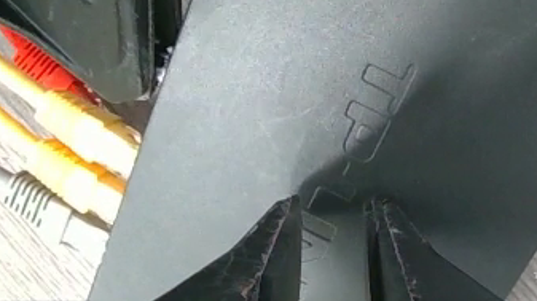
### Say how far the tool tip is from the yellow plug @ 82,183. Roughly is fine.
8 cm

